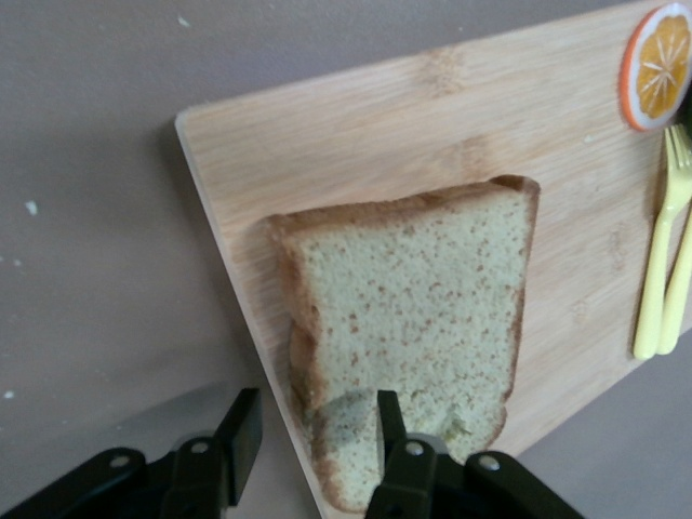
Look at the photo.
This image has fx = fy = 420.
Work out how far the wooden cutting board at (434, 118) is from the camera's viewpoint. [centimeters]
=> 16.4 cm.
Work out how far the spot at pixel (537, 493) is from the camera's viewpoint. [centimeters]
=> 9.6 cm.
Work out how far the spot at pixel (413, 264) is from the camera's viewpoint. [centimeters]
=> 15.8 cm.
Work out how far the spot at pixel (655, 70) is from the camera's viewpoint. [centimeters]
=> 20.8 cm.
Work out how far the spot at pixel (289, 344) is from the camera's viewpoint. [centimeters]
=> 16.5 cm.
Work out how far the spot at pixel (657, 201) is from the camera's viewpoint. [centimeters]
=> 24.9 cm.
